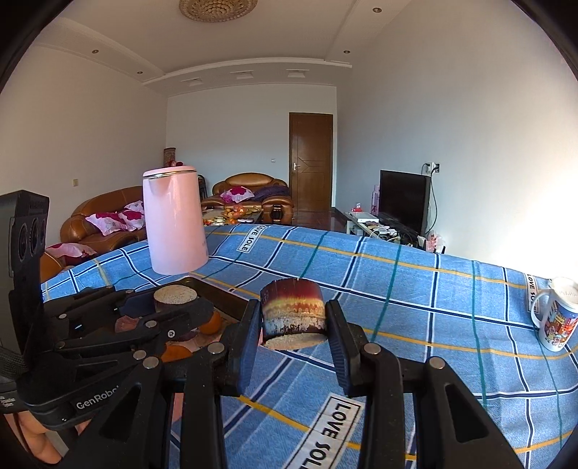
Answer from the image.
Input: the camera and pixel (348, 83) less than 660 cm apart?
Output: yes
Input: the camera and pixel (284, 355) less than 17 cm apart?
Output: no
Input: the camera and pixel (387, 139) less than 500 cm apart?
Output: yes
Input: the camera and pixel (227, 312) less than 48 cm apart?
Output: yes
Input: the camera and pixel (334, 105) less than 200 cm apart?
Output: no
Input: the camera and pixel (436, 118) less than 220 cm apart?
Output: yes
